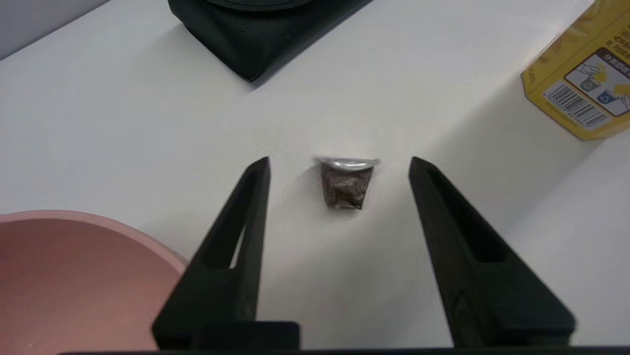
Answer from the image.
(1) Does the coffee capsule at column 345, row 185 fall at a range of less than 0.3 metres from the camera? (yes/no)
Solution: yes
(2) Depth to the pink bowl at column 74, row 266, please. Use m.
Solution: It's about 0.137 metres away.
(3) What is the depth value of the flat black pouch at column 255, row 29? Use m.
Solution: I'd say 0.184 metres.
